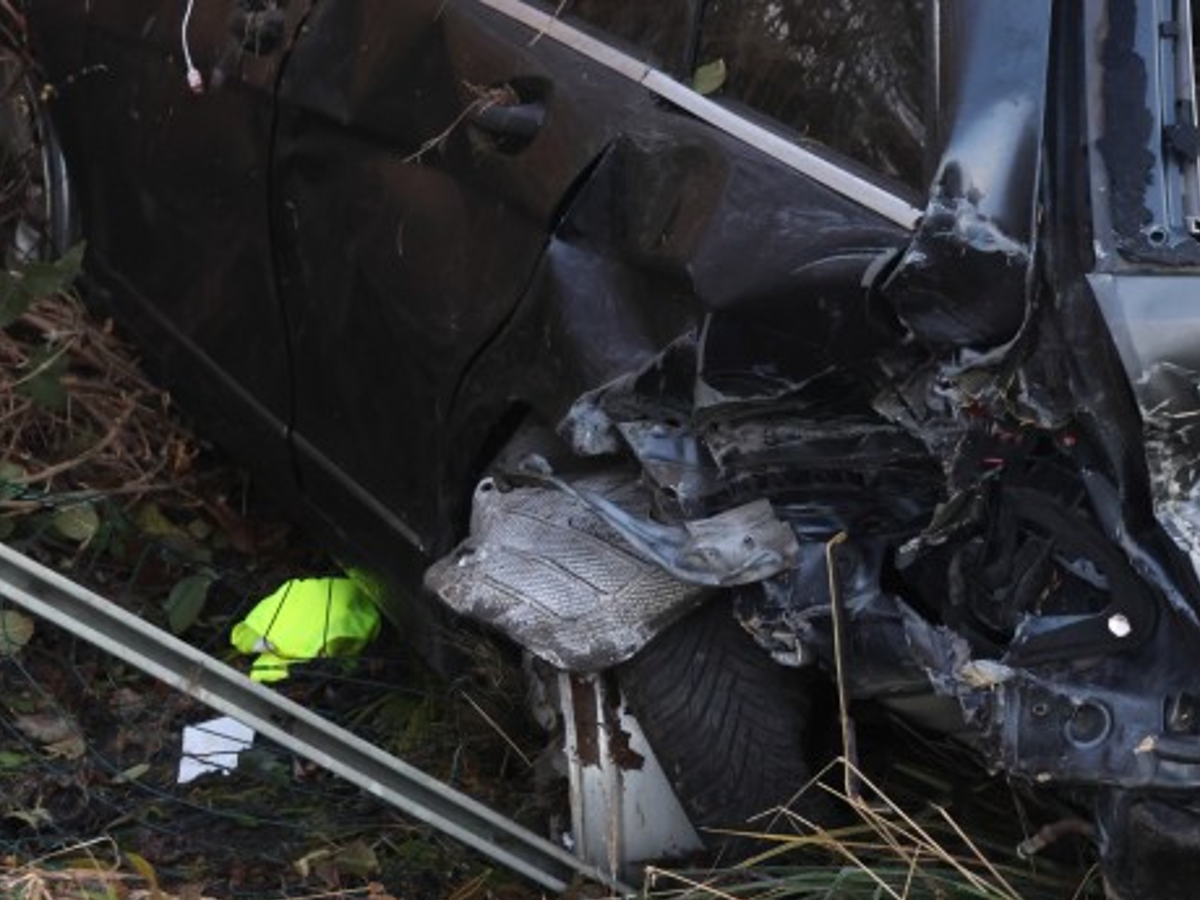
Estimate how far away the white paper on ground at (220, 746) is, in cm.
795.4
